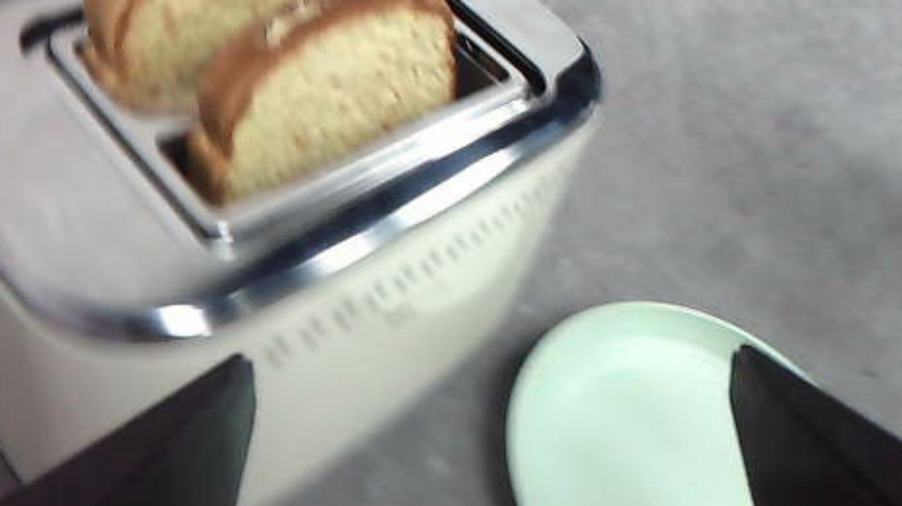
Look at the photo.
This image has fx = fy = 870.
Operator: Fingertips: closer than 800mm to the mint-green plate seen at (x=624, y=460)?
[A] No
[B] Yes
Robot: B
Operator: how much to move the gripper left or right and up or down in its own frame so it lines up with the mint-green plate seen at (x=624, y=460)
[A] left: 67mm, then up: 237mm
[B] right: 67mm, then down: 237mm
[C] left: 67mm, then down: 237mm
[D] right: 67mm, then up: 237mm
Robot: B
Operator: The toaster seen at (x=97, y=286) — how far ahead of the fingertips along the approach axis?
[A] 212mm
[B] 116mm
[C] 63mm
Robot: B
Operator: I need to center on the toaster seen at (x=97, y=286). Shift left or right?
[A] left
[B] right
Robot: A
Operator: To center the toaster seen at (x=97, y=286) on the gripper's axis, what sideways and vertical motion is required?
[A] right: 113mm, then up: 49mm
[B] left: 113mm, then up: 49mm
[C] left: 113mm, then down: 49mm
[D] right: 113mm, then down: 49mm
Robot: C
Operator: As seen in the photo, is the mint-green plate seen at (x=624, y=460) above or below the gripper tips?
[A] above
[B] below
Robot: B
